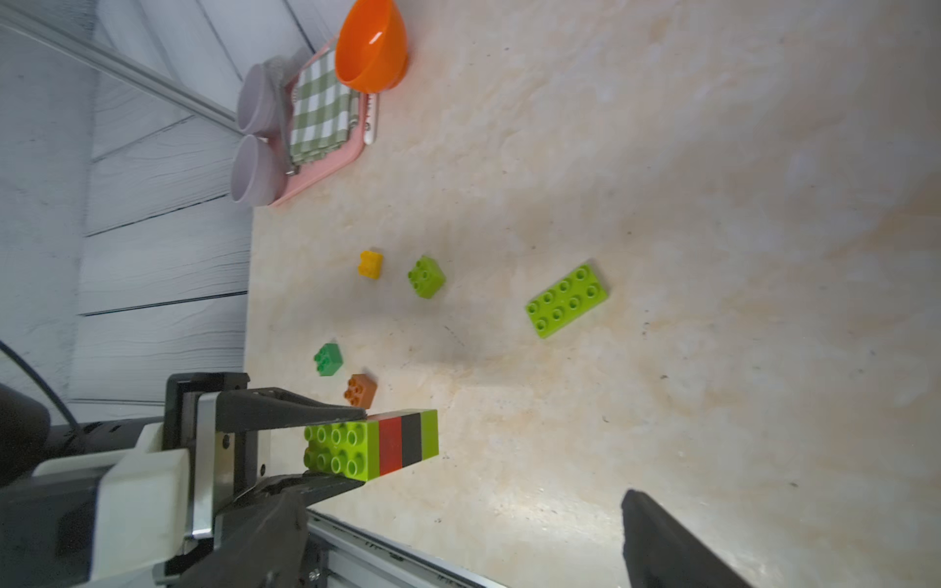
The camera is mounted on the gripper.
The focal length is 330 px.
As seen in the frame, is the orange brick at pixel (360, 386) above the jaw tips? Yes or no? yes
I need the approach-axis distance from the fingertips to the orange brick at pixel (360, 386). 262 mm
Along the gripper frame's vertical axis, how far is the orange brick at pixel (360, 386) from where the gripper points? down 171 mm
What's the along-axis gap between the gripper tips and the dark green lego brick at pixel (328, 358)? 317 mm
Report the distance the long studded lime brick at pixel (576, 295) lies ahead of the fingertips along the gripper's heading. 186 mm
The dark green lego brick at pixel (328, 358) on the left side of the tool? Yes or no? yes
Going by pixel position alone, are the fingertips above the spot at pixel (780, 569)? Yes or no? yes
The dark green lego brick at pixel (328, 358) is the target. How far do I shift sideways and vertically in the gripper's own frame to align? left 191 mm and down 169 mm
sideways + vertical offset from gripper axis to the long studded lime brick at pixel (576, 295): right 90 mm and down 21 mm
